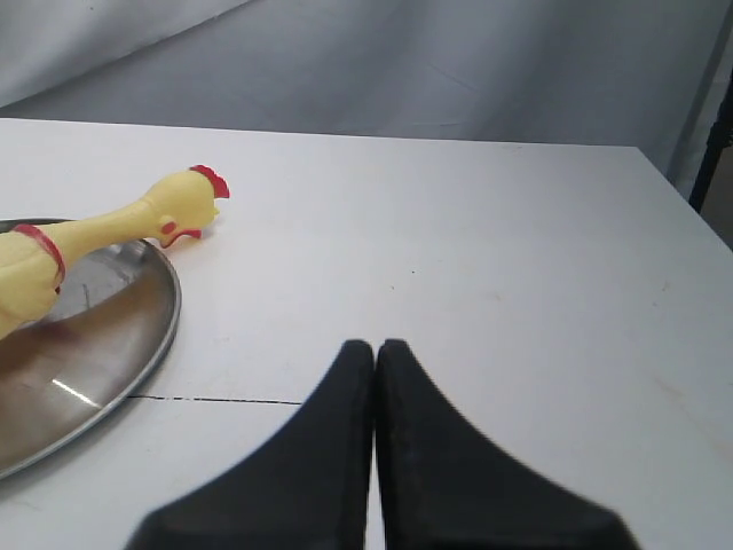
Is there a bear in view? no
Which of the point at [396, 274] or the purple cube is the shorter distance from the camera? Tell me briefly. This image doesn't seem to have a purple cube in it.
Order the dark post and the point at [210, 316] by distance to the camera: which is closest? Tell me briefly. The point at [210, 316], it seems.
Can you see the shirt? no
